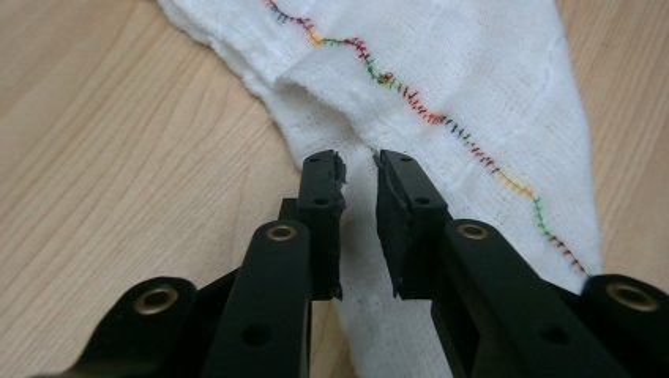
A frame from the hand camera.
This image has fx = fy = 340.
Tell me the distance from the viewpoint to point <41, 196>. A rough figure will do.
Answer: 12 centimetres
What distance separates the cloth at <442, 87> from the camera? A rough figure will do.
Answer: 11 centimetres
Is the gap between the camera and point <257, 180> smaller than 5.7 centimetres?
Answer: No
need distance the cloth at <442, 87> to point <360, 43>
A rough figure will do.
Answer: 3 centimetres
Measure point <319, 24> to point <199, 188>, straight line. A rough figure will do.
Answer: 8 centimetres
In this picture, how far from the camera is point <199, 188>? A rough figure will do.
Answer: 12 centimetres
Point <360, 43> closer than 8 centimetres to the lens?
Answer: No
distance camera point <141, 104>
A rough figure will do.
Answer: 14 centimetres
